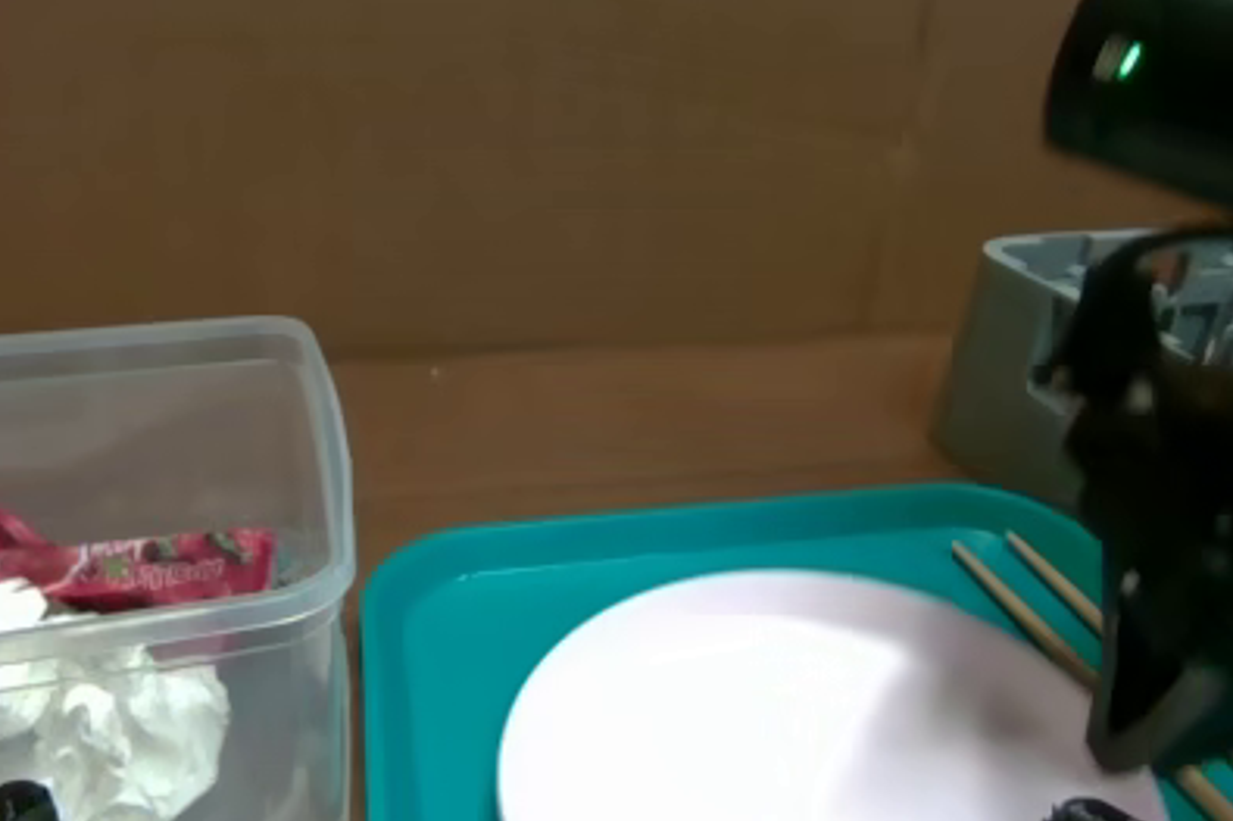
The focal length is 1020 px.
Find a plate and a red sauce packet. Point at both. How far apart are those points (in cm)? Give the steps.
Plate: pixel (791, 757), depth: about 32.2 cm
Red sauce packet: pixel (104, 575), depth: about 34.2 cm
Gap in the image plane: about 23.4 cm
Depth gap = 34.2 - 32.2 = 2.0 cm
Straight-line distance = sqrt(gap in the image plane^2 + depth gap^2) = sqrt(23.4^2 + 2.0^2) = 23.5 cm
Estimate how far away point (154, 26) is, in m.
0.509
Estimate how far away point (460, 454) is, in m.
0.512
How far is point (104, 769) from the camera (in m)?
0.240
